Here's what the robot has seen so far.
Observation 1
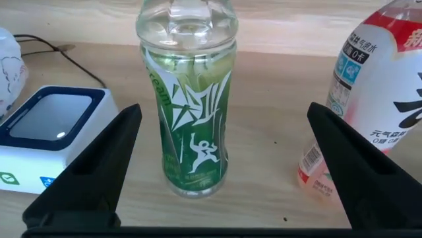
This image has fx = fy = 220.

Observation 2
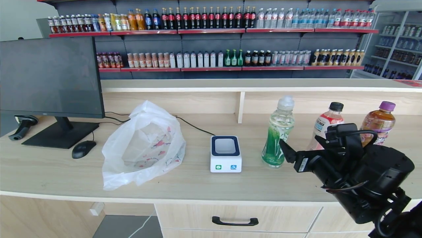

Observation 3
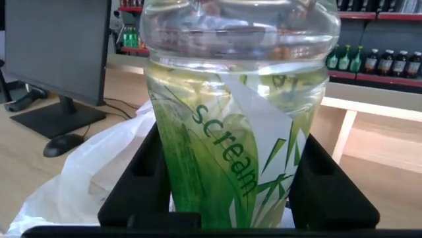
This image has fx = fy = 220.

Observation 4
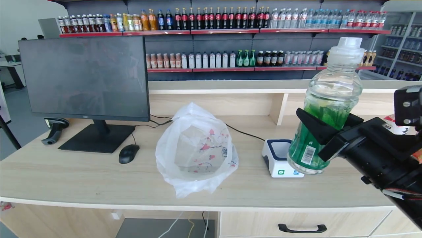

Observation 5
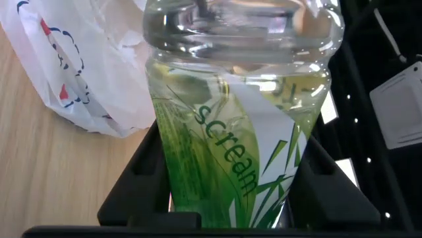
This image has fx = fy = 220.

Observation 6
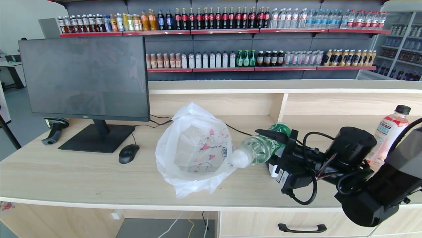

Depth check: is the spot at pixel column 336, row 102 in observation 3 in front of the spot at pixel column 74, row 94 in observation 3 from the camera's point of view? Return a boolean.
True

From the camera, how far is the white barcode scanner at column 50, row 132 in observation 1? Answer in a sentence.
The camera is 18.8 centimeters from the white barcode scanner at column 50, row 132 in observation 1.

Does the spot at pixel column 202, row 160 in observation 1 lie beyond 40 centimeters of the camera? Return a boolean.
False

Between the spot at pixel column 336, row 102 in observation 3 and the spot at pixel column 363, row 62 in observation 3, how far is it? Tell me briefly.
About 167.0 centimeters apart.

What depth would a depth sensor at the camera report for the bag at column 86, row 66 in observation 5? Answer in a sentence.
It's about 20.7 centimeters away.

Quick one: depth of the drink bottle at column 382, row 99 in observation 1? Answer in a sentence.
Its depth is about 13.7 centimeters.

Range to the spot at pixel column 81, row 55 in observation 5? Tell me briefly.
Maybe 20.2 centimeters.

